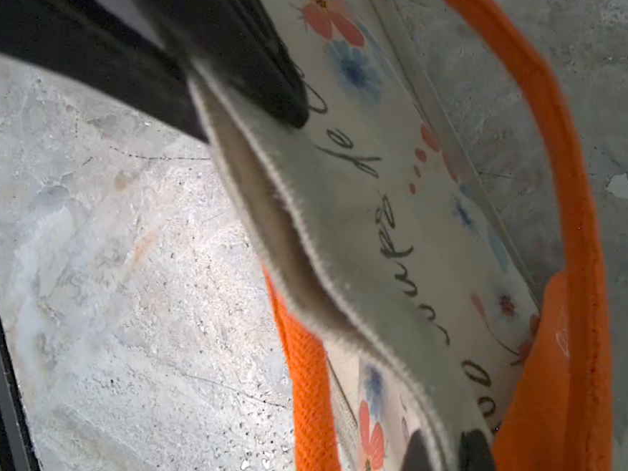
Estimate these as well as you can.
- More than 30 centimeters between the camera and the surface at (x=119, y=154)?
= Yes.
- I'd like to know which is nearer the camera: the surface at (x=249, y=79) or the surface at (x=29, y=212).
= surface at (x=249, y=79)
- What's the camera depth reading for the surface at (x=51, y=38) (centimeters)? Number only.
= 7.9
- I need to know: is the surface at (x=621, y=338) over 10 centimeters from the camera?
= Yes.
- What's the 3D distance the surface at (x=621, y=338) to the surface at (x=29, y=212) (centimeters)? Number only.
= 38.8
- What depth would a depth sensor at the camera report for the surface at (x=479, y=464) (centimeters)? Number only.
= 8.1
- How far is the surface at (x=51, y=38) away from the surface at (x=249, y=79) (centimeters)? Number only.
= 2.8
